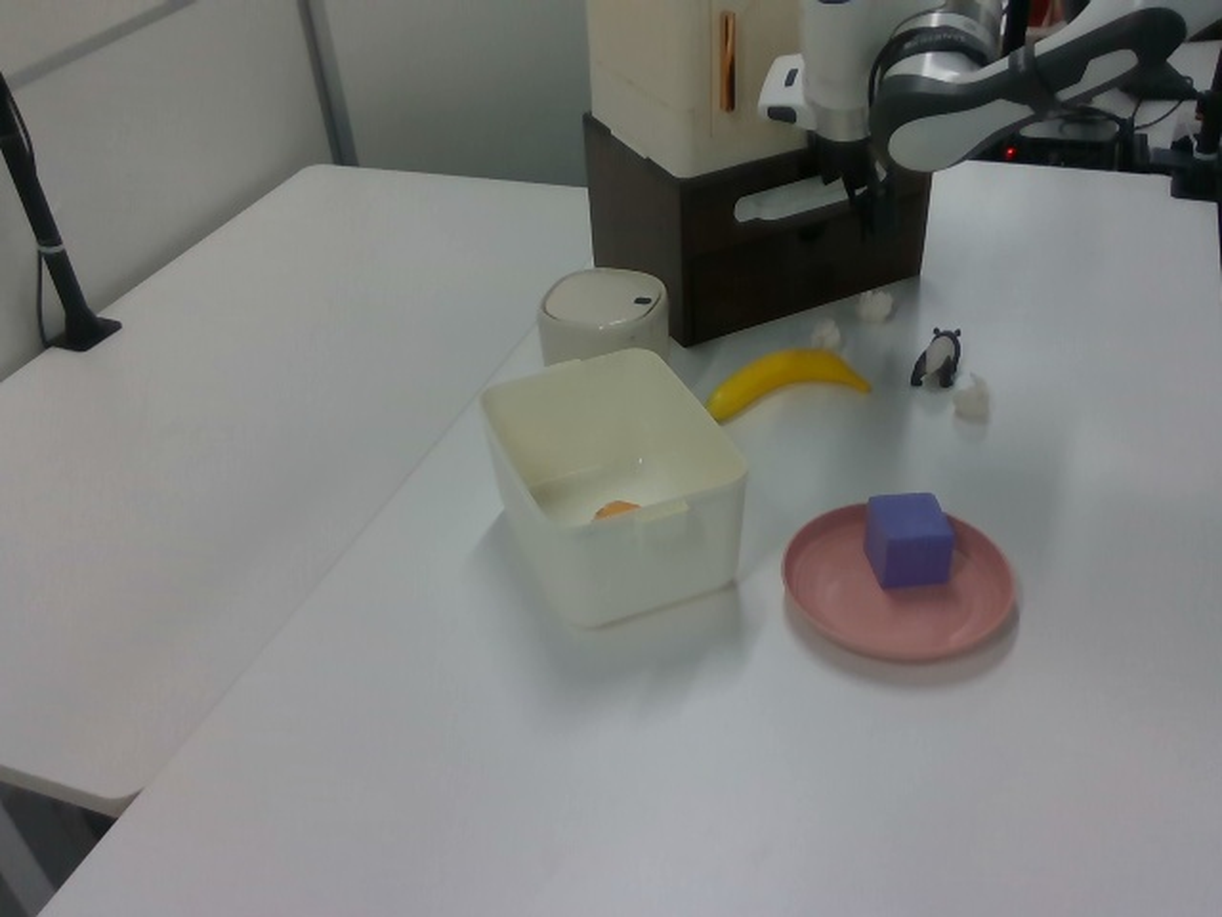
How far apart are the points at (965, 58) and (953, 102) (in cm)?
4.9
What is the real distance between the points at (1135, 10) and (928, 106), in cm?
16.7
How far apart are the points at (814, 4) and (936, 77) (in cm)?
12.8
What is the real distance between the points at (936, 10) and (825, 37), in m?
0.096
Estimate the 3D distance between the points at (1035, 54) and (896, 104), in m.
0.117
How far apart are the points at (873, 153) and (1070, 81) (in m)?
0.276
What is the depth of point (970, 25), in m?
1.002
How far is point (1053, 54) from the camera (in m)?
0.921
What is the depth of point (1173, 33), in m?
0.886
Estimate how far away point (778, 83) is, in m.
1.161
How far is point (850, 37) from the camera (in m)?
1.026
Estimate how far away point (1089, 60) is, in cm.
91.2
